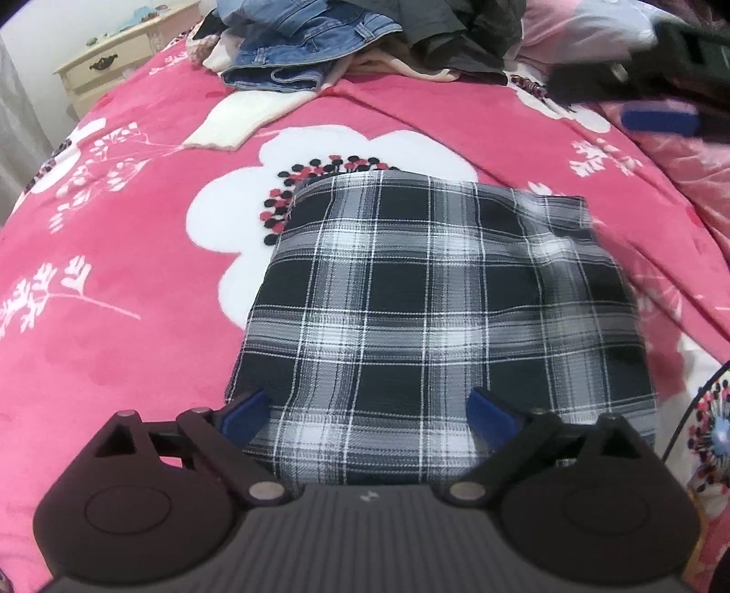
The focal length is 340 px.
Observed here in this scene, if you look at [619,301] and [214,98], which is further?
[214,98]

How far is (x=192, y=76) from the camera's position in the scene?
0.410 m

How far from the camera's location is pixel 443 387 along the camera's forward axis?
156 millimetres

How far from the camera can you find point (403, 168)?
0.916 feet

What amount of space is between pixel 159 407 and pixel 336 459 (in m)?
0.123

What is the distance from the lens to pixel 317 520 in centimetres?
5.3

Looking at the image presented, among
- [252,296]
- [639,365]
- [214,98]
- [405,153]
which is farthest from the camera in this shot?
[214,98]

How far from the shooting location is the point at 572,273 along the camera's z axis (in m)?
0.174

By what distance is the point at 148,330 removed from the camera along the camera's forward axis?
0.203m

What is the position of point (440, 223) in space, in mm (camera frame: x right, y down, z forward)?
(45, -54, 203)

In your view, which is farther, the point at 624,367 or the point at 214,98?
the point at 214,98

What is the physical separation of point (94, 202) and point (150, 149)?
0.093 m

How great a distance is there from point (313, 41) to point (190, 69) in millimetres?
270

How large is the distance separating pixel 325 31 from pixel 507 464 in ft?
1.600

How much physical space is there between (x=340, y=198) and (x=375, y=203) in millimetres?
24

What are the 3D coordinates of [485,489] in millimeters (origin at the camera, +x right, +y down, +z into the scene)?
(24, 37, 61)

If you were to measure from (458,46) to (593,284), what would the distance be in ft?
1.365

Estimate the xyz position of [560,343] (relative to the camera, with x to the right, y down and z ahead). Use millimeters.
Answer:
(102, 17, 159)

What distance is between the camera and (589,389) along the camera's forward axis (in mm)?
144

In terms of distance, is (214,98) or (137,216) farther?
(214,98)

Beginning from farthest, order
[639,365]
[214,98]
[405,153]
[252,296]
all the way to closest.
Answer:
[214,98] > [405,153] > [252,296] > [639,365]

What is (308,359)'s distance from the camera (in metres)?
0.166

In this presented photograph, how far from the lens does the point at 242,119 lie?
1.047 feet
